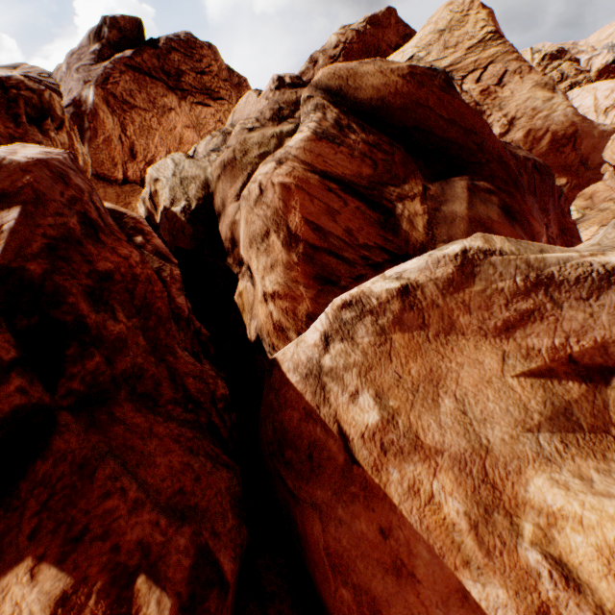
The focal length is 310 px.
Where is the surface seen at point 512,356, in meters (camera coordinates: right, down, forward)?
(2.51, 0.61, 3.77)

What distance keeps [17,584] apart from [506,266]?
5336 mm

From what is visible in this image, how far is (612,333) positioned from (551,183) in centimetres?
1195

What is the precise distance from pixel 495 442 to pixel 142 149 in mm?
31321

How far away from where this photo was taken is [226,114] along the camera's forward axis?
100.0ft

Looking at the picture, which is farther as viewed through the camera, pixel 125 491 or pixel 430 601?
pixel 430 601

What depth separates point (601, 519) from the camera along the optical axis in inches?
120

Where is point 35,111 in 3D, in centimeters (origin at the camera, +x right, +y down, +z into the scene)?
(-904, -649, 1020)

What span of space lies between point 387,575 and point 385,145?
9.27 meters

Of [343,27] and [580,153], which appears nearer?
[580,153]

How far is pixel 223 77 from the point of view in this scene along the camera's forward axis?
1271 inches

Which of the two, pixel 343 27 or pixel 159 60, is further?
pixel 343 27

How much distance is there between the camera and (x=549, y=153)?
1099 inches

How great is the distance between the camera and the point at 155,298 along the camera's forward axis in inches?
196

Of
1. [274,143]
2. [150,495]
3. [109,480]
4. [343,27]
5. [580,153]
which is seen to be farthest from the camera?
[343,27]

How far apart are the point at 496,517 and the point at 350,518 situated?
5.36 ft

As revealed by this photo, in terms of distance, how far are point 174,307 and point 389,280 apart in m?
4.26

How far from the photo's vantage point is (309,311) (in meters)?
6.48

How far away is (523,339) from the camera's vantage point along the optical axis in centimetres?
373

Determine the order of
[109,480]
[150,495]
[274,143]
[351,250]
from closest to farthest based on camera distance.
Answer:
[109,480] → [150,495] → [351,250] → [274,143]

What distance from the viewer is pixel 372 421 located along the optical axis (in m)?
3.87

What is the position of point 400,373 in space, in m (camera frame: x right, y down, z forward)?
(1.22, 0.86, 4.04)

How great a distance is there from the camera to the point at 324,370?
4273mm
